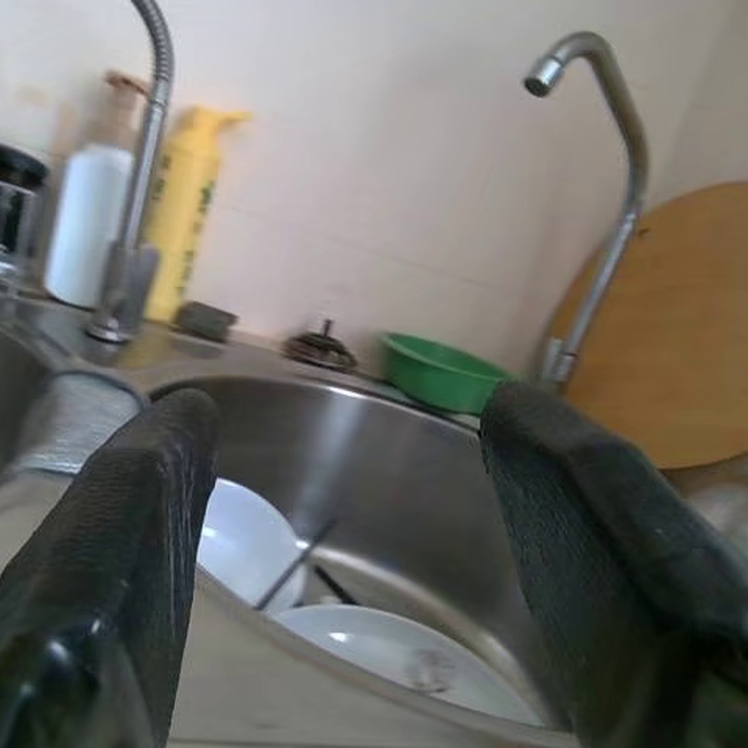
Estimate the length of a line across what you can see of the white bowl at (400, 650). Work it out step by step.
Physical size ≈ 17.0 cm
Opposite edges: (298, 607), (524, 702)
Apparent size = √((524 − 298)² + (702 − 607)²) = 245 px
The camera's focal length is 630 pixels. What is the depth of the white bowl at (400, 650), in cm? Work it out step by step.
Distance from the camera = focal length × physical size ÷ apparent size = 630 × 17.0 ÷ 245 = 43.7 cm
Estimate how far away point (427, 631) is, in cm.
47.1
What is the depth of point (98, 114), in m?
0.53
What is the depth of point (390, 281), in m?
0.65
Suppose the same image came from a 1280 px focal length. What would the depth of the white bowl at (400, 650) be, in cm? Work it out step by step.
Distance from the camera = focal length × physical size ÷ apparent size = 1280 × 17.0 ÷ 245 = 88.8 cm
